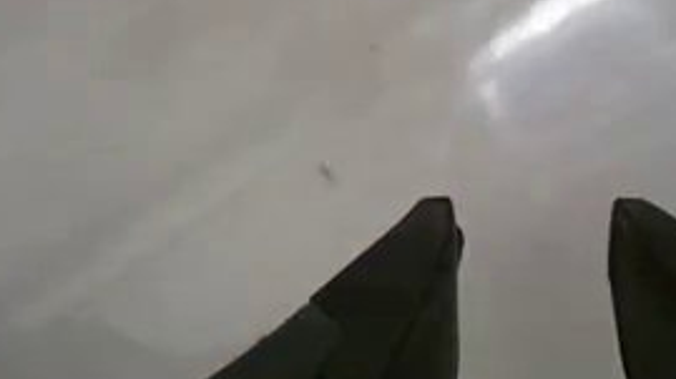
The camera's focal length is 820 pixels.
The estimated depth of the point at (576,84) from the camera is 0.147 metres.
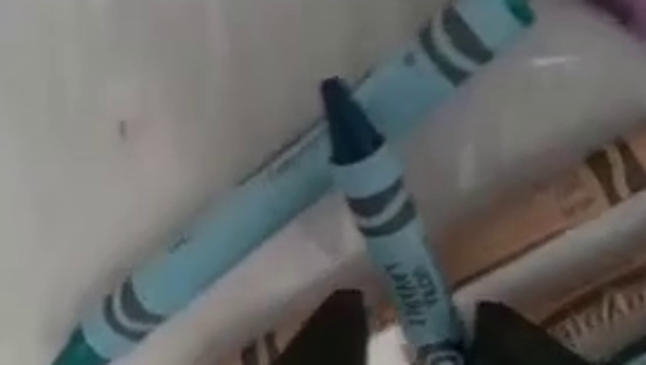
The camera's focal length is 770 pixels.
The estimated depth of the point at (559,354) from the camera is 0.083 metres.
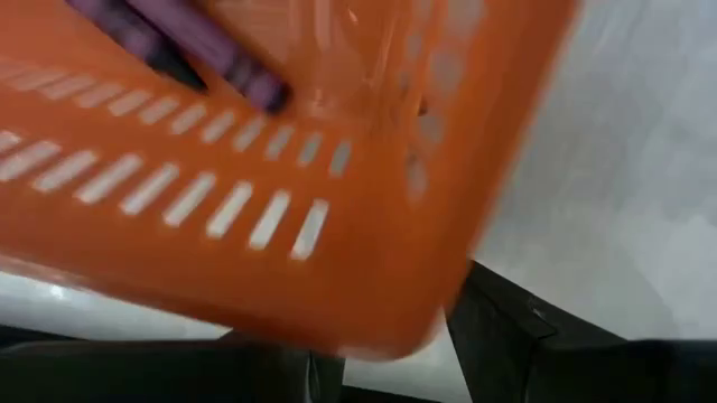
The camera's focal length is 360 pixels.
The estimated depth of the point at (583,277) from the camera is 0.093 metres.
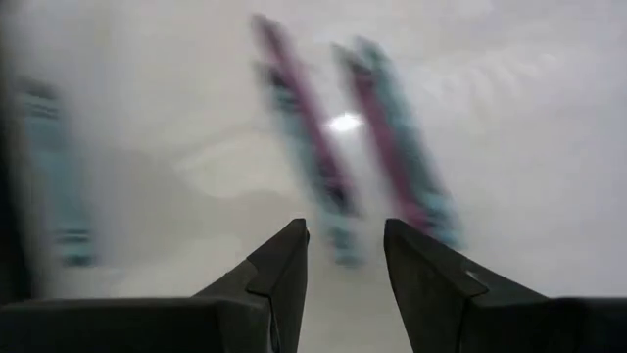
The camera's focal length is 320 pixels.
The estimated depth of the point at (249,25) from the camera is 0.148 metres.
